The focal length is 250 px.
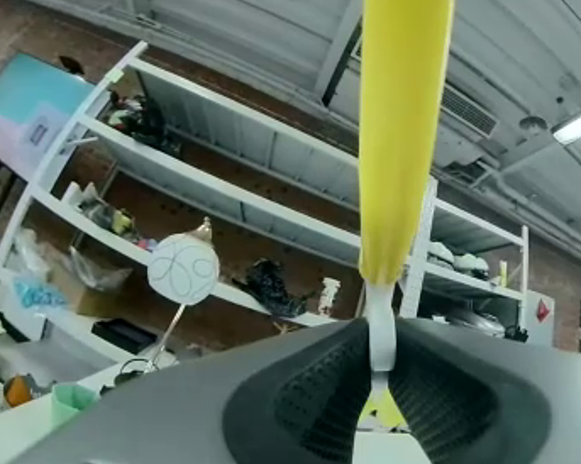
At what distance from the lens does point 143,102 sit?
130.7 cm

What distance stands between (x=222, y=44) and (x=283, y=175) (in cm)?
159.0

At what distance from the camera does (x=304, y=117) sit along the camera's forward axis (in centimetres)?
216.6

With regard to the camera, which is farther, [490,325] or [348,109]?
[348,109]

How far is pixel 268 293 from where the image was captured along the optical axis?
1.181m

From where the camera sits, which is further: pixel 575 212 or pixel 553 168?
pixel 575 212

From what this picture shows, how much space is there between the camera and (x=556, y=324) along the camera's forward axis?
214.8 cm

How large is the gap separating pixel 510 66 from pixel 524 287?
170.9 cm

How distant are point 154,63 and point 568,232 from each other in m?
5.003

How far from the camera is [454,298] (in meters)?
1.982

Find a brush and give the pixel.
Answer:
[410, 85]

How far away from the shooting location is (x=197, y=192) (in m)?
1.605

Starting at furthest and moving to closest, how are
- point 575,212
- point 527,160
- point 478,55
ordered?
1. point 575,212
2. point 527,160
3. point 478,55

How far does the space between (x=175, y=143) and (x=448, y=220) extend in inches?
69.91

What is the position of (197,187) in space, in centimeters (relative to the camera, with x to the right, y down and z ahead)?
(-53.7, -24.3, 149.4)

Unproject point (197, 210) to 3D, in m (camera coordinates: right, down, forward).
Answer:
(-0.667, -0.139, 1.888)

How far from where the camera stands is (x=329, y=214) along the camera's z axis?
2004mm

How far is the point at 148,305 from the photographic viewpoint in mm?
1734
